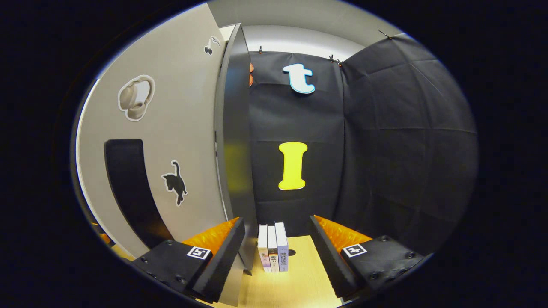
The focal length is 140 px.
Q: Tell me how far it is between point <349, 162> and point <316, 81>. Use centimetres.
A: ~60.9 centimetres
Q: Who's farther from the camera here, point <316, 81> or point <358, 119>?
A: point <316, 81>
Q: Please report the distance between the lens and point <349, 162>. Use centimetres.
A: ~70.1 centimetres
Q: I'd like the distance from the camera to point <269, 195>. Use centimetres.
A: ~69.2 centimetres
